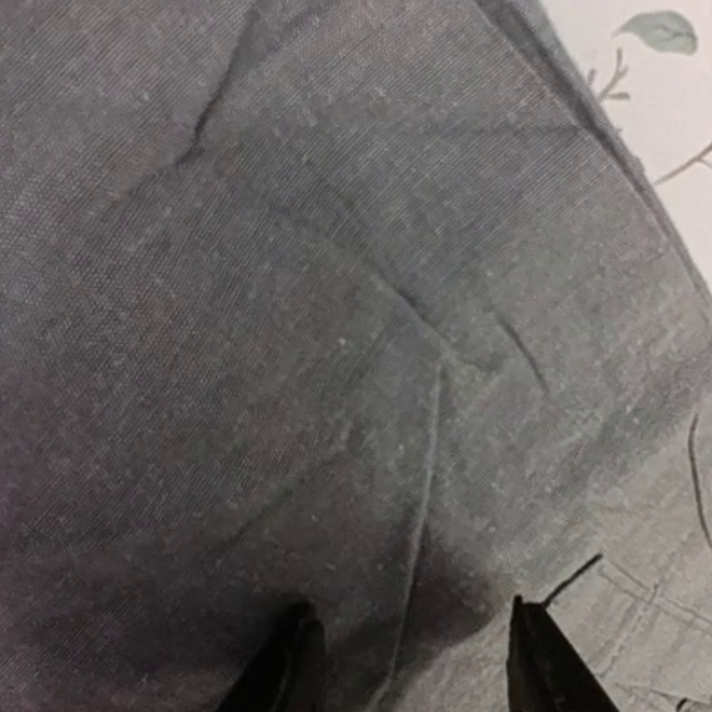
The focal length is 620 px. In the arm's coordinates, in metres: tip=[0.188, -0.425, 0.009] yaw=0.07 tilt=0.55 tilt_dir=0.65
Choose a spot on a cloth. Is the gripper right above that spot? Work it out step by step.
Cloth: pixel (269, 287)
Going straight down, the gripper lands at: (402, 612)
Gap right in the picture: about -0.019 m
Gap up in the picture: about 0.056 m
Picture right, in the arm's axes = (cos(yaw), sin(yaw)) = (cos(0.07), sin(0.07)) = (0.998, 0.070)
Picture up, in the arm's axes = (-sin(yaw), cos(yaw)) = (-0.070, 0.998)
Move = gap right * picture right + gap up * picture up = -0.019 * (0.998, 0.070) + 0.056 * (-0.070, 0.998) = (-0.023, 0.055) m
Goal = tip + move = (0.188, -0.425) + (-0.023, 0.055) = (0.165, -0.370) m
Length of the move = sqrt((-0.023)^2 + 0.055^2) = 0.060 m
Lined up (within 0.02 m)? 0.060 >= 0.02, so no
